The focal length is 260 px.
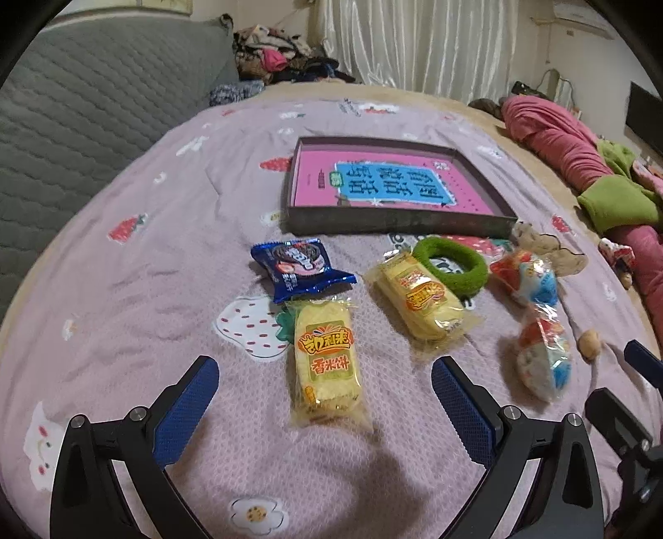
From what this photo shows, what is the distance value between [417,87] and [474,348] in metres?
2.788

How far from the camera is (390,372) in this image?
171 mm

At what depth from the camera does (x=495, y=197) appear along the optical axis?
0.316 m

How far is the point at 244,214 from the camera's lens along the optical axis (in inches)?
11.47

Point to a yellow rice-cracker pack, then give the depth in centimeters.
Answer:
[327, 361], 15.6 centimeters

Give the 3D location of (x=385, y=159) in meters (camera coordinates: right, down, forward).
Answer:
(0.100, -0.217, 0.403)

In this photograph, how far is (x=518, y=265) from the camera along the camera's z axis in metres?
0.188

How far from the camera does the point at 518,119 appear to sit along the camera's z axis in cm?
60.3

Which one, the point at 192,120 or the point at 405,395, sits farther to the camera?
the point at 192,120

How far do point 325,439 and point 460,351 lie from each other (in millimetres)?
121

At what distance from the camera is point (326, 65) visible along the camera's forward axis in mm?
1397

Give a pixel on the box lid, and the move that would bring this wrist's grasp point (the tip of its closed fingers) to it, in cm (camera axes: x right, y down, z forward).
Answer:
(390, 187), offset (9.0, -17.4, 21.1)

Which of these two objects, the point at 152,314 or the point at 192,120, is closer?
the point at 152,314

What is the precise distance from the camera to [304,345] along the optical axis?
0.164m

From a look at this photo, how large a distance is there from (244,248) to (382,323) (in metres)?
0.155

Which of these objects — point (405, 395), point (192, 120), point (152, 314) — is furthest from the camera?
point (192, 120)

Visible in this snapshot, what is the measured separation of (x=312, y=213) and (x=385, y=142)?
263 millimetres

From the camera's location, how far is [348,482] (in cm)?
11.8

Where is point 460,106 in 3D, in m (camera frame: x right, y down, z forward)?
(0.758, -1.009, 1.050)
